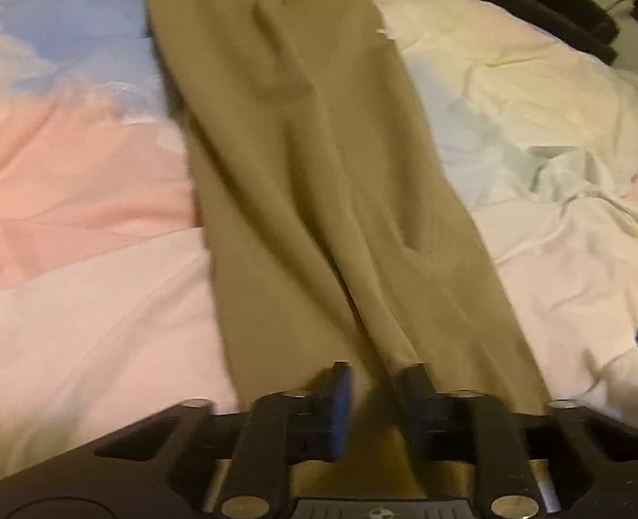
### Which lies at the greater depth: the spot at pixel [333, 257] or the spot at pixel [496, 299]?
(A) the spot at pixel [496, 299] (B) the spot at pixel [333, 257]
A

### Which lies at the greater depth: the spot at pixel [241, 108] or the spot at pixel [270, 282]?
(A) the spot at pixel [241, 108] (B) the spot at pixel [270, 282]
A

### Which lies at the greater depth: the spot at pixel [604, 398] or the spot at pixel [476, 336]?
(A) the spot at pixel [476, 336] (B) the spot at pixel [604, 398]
B

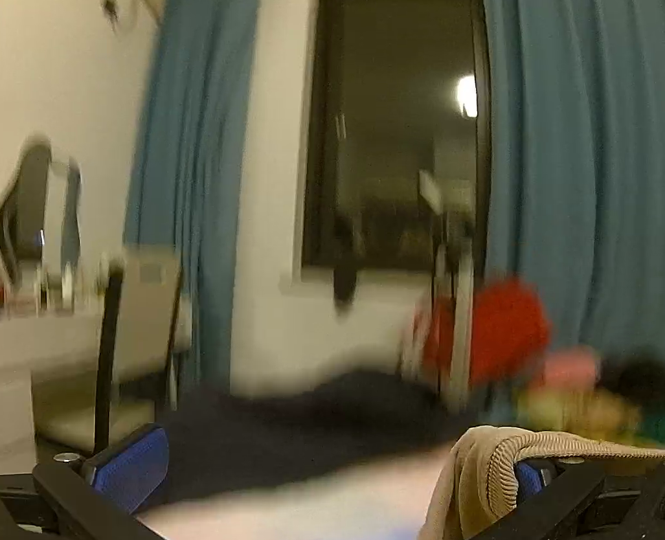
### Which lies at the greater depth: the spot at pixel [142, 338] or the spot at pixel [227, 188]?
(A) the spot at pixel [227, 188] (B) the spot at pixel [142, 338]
A

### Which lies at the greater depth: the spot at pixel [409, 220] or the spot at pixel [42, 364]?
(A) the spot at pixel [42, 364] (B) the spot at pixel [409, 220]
B

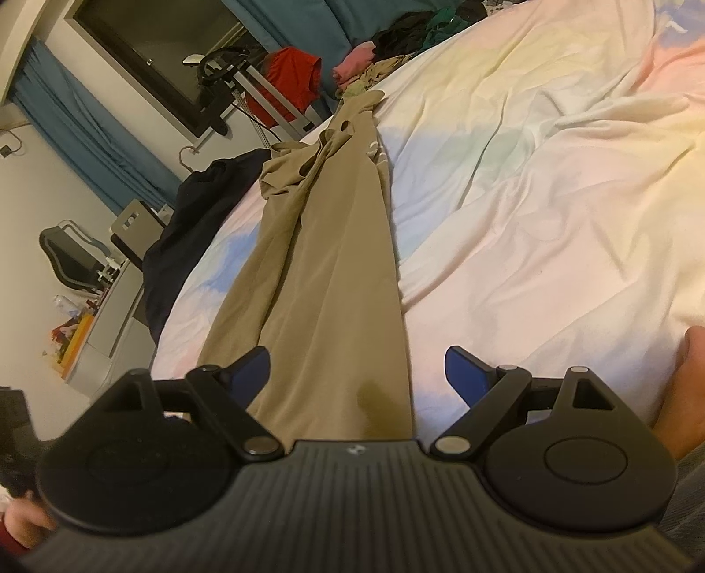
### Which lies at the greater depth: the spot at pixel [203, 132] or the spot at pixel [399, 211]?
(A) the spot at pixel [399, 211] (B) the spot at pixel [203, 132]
B

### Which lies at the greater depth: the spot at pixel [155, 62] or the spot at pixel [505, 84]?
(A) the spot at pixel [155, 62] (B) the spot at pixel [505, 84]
A

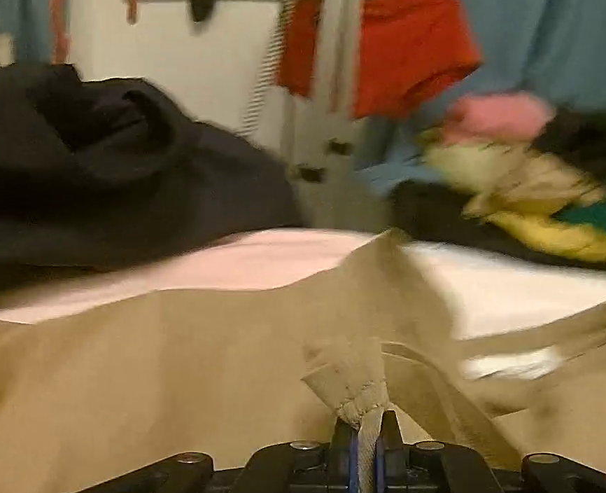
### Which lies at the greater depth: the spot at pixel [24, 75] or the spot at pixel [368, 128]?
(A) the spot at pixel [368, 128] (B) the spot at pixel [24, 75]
A

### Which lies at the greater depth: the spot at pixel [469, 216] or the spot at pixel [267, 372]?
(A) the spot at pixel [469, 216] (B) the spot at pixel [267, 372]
A

